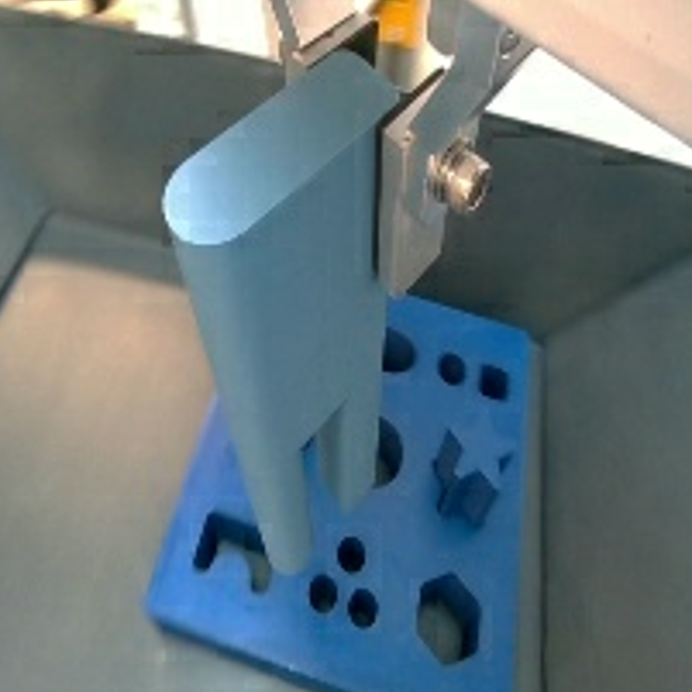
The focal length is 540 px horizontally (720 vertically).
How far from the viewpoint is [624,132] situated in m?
0.395

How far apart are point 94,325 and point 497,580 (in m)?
0.369

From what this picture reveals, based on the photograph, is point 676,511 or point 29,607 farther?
point 29,607

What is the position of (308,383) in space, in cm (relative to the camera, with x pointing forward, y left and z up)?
(15.8, 1.1, -0.8)

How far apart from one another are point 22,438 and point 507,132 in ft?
1.383

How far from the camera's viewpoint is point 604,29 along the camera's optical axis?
0.064m

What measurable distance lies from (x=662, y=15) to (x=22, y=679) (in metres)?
0.437

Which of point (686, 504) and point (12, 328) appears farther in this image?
point (12, 328)

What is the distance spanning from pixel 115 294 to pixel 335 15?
41.7cm

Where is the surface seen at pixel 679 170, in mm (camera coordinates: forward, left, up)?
(386, -243, 96)

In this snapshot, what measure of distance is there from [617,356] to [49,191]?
0.526 metres

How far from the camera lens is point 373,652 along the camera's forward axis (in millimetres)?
331

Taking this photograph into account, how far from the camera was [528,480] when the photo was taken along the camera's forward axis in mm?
438

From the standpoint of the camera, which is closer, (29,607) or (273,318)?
(273,318)

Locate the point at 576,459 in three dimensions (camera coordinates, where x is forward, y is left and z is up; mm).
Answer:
(419, -180, -66)

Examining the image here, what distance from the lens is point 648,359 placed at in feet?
1.342

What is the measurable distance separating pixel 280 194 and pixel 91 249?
18.26 inches

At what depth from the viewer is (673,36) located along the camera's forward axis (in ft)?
0.195

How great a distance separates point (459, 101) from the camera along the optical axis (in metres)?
0.107

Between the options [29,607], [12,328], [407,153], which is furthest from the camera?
[12,328]

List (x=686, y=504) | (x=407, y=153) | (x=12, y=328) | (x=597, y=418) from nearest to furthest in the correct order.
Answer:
1. (x=407, y=153)
2. (x=686, y=504)
3. (x=597, y=418)
4. (x=12, y=328)

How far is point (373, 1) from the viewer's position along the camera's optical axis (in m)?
0.418

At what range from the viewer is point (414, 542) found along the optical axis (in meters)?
0.361
